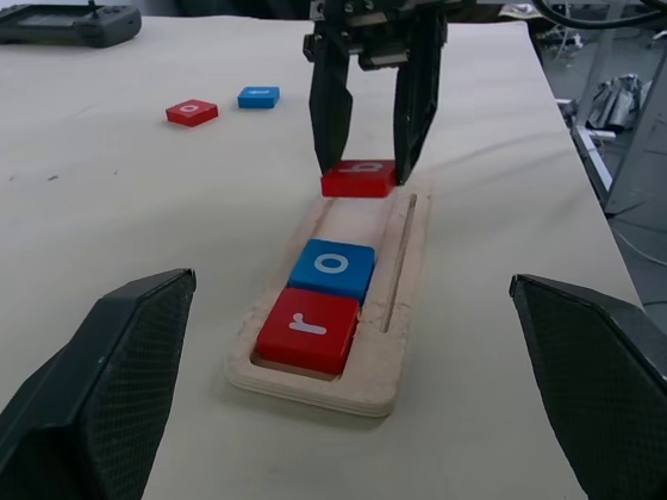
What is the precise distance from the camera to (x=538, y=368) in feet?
0.31

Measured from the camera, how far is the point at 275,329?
6.12 inches

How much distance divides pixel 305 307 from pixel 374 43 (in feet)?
0.44

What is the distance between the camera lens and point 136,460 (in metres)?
0.07

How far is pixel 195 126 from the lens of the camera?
0.35 meters

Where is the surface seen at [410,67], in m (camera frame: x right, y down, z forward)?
(0.034, -0.080, 0.209)

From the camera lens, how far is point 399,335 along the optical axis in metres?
0.16

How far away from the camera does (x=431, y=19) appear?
0.20 metres

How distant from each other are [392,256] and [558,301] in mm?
112

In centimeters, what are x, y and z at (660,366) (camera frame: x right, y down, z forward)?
(4.3, 1.5, 6.3)

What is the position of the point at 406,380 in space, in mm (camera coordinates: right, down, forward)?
(24, 43, 154)

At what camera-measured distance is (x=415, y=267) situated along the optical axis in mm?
191

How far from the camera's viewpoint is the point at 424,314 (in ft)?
0.59

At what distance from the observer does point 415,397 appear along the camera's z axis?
0.15 meters

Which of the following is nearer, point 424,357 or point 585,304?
point 585,304

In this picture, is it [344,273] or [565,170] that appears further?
[565,170]

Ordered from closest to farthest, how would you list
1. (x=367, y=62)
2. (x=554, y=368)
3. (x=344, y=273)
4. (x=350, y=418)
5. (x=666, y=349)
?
(x=666, y=349) → (x=554, y=368) → (x=350, y=418) → (x=344, y=273) → (x=367, y=62)

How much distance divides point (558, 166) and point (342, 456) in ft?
0.75

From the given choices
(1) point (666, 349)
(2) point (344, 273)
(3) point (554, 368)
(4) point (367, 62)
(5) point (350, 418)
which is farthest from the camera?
(4) point (367, 62)

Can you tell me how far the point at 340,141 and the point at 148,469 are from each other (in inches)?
7.09

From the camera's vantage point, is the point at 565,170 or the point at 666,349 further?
the point at 565,170

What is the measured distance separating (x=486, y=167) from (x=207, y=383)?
19.7 centimetres

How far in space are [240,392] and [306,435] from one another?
0.03m
